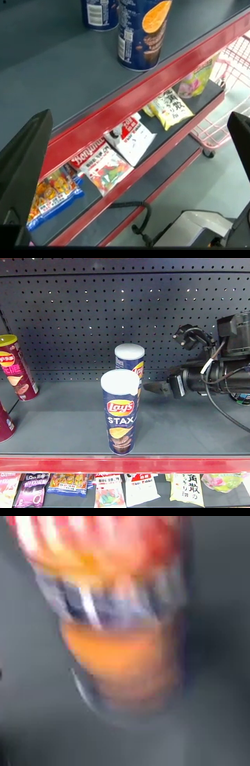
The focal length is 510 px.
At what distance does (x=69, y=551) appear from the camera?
113 millimetres

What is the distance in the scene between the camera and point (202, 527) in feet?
1.08

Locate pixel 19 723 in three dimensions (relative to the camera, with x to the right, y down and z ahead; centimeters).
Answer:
(-5.7, 4.6, 27.8)

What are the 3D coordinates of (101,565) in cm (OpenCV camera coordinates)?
(-0.5, -1.7, 11.9)

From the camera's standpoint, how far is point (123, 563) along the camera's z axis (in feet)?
0.40

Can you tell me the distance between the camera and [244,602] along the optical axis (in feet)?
0.99

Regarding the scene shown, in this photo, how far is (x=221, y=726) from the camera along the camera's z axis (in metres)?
0.27

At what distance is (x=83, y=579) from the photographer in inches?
4.86

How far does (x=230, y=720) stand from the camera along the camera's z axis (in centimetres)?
26.8

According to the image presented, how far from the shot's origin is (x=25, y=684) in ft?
0.95

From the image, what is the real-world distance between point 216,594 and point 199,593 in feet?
0.03

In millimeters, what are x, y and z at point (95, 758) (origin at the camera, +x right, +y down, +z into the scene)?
(-15, 63, 265)

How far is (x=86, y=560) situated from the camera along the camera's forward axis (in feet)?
0.39
